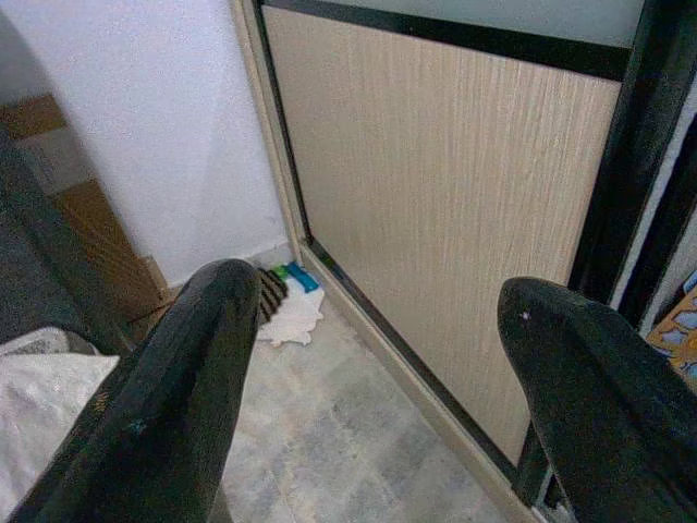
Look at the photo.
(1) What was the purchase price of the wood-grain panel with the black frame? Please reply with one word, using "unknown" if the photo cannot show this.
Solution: Unknown
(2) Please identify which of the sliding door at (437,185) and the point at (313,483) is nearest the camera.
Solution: the sliding door at (437,185)
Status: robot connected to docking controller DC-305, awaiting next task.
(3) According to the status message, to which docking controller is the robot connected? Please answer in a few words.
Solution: Docking controller DC-305
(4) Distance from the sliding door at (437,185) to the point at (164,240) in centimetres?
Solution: about 69.1 cm
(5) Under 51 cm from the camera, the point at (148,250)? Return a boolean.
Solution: false
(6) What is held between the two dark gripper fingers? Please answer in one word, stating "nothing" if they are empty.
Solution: Nothing
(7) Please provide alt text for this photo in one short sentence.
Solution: Two dark gripper fingers extend over a grey floor beside a black-framed, wood-grain panel and a white wall.
